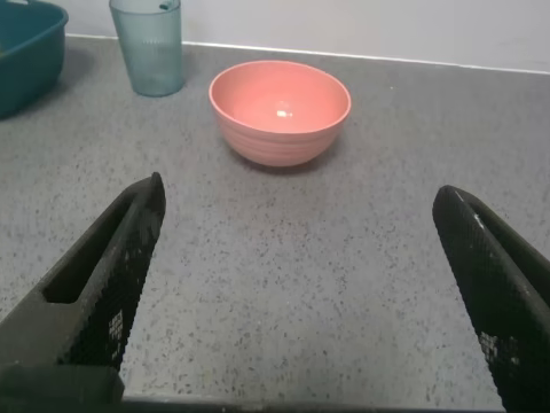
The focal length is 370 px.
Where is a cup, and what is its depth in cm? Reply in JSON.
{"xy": [148, 46], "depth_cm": 45.3}
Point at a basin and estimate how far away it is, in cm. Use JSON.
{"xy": [18, 71], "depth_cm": 41.6}
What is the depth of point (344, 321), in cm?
28.7
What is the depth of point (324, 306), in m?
0.295
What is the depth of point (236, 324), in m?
0.281
